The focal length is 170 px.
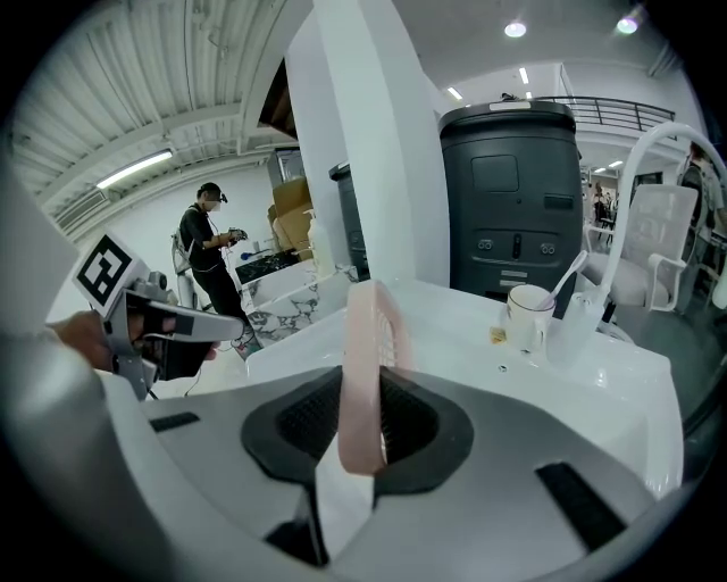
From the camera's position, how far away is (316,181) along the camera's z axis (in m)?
1.152

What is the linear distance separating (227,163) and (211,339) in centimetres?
395.5

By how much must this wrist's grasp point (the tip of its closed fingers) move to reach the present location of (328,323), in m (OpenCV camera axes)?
(-0.076, 0.038, 0.291)

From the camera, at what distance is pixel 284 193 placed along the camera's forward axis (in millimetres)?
1151

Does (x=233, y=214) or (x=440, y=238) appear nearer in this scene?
(x=440, y=238)

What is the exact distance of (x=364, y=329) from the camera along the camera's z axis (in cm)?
10.8

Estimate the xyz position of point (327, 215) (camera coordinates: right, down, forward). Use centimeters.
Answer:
(-27.9, -54.5, 126.5)

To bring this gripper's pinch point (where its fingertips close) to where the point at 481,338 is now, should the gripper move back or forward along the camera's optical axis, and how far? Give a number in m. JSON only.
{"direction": "forward", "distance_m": 0.176}

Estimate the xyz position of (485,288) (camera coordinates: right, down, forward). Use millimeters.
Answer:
(494, 11, 609)

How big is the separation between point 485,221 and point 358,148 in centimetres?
49.6

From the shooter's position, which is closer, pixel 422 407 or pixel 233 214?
pixel 422 407

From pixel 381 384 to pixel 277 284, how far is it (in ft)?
3.180

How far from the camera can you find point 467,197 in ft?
1.728

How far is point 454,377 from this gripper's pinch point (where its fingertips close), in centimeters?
22.0

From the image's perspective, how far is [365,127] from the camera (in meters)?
0.384

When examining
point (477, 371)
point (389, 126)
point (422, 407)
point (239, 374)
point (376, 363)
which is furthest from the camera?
point (239, 374)

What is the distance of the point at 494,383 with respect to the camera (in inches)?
8.01

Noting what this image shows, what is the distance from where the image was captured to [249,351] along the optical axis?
4.268 ft

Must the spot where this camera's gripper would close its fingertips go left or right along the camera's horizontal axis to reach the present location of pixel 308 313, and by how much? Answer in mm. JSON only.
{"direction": "left", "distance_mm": 201}

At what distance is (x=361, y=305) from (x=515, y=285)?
2.328ft

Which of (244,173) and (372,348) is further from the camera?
(244,173)

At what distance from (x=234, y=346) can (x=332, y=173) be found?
1.564m

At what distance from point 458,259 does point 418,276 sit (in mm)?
282

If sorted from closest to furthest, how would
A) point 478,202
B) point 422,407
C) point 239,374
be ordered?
point 422,407, point 478,202, point 239,374

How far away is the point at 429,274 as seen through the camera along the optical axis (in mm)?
539

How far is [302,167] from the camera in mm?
1812

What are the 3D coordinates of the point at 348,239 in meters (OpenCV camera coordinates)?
(-0.110, -0.328, 1.192)
